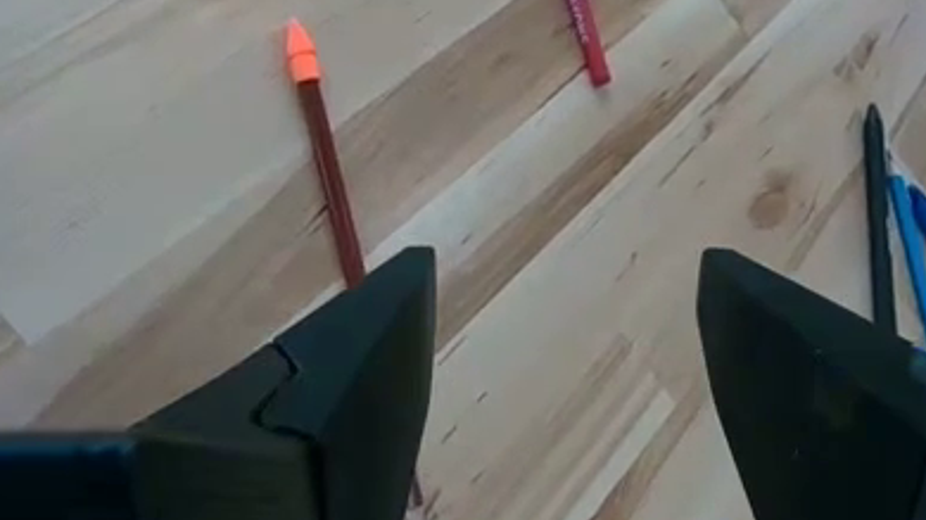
To push the pencil at x=882, y=293 away from the red crayon at x=582, y=17, should I put my hand on the left or right side of the pencil at x=882, y=293, as seen from the camera?
=> Left.
Sweeping a vertical line from the image's left edge toward its right, would it reach the red crayon at x=582, y=17 before the pencil at x=882, y=293?
=> Yes.
In a Cartesian frame with y pointing up over the image, would subtracting the y of the red crayon at x=582, y=17 from the y of the pencil at x=882, y=293 give a negative or positive number?
=> Negative.
